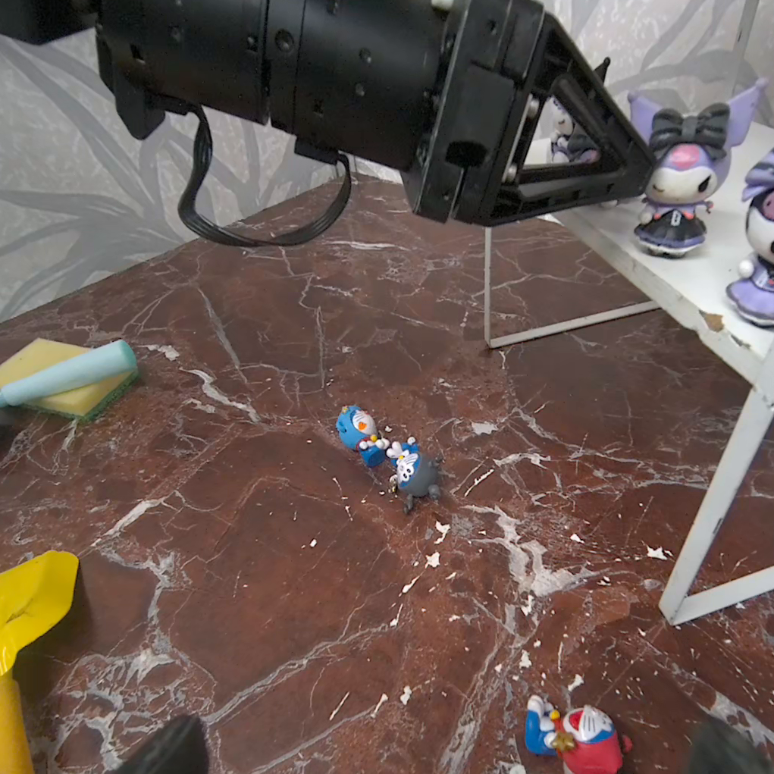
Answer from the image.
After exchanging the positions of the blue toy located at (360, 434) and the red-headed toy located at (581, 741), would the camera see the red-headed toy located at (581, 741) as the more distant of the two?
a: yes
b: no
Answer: a: yes
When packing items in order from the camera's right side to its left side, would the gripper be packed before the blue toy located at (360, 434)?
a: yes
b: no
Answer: a: yes
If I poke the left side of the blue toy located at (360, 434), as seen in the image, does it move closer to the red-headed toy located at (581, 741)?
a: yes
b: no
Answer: a: yes
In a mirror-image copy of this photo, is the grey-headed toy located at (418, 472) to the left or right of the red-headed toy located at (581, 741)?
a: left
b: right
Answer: b: right
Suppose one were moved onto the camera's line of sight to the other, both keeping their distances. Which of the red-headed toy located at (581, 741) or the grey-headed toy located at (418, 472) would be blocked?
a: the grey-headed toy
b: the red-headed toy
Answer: a: the grey-headed toy
